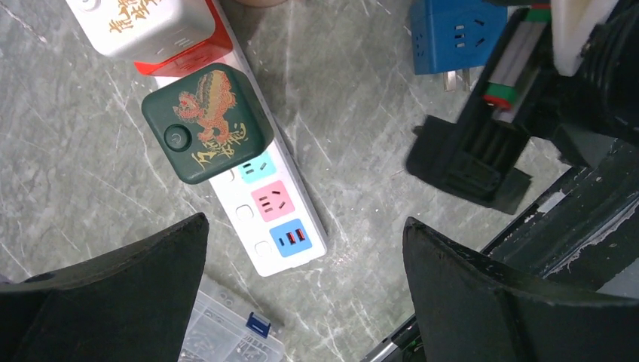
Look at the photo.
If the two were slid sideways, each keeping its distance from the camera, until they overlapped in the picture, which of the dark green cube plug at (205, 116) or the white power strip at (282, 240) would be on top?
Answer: the dark green cube plug
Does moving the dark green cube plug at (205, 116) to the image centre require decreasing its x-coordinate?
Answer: no
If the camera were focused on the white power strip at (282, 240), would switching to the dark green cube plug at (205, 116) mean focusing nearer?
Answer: yes
